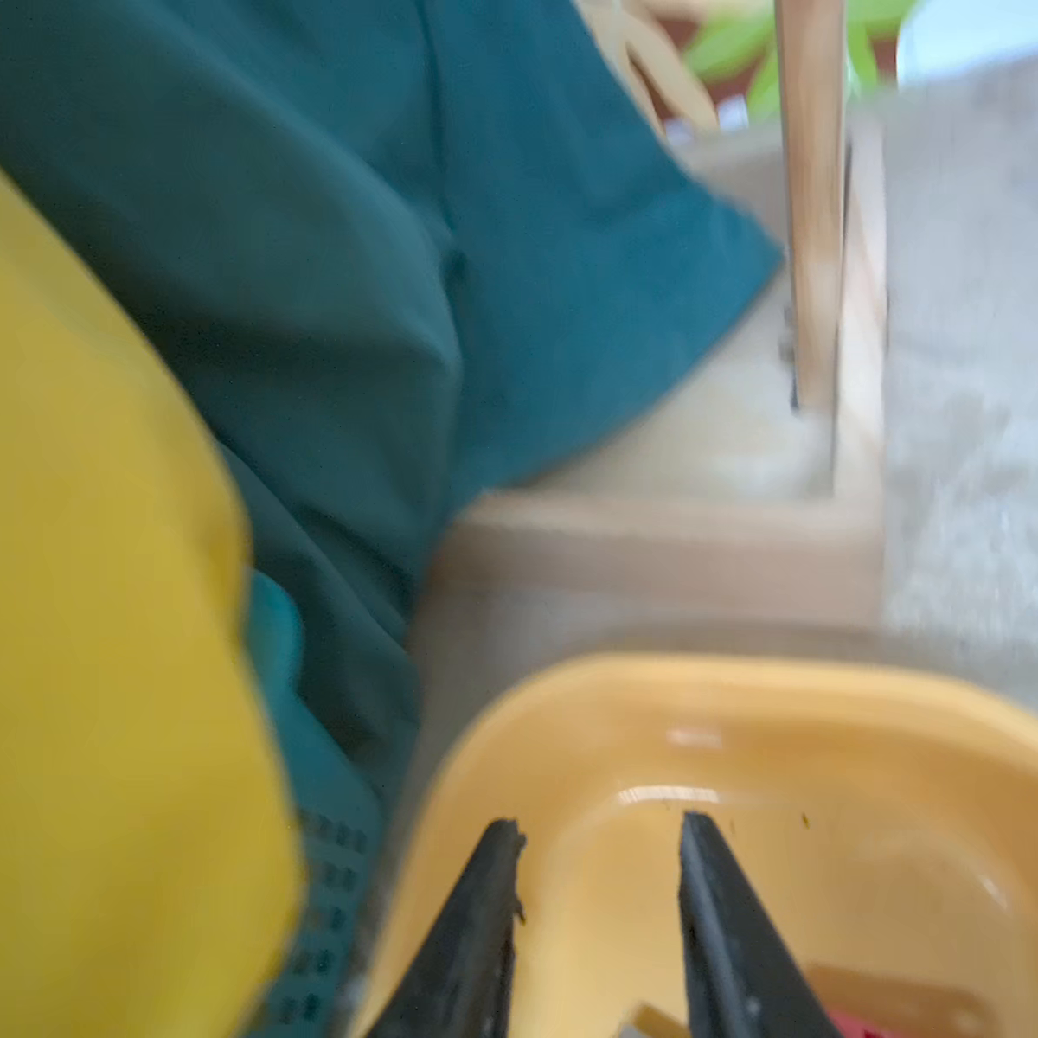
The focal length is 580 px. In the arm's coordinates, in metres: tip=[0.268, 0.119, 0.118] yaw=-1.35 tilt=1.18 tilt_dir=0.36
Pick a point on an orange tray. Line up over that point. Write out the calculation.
Orange tray: at (888, 810)
Spot straight below the gripper: (706, 934)
Error right in the image ~ 0.056 m
Error up in the image ~ 0.025 m
Image right, in the arm's axes = (cos(yaw), sin(yaw)) = (cos(-1.35), sin(-1.35)) = (0.219, -0.976)
Image up, in the arm's axes = (-sin(yaw), cos(yaw)) = (0.976, 0.219)
Move = error right * image right + error up * image up = 0.056 * (0.219, -0.976) + 0.025 * (0.976, 0.219) = (0.037, -0.049) m
Goal = tip + move = (0.268, 0.119) + (0.037, -0.049) = (0.305, 0.070) m
Length of the move = sqrt(0.037**2 + (-0.049)**2) = 0.061 m
Lined up already (within 0.02 m)? 0.061 >= 0.02, so no
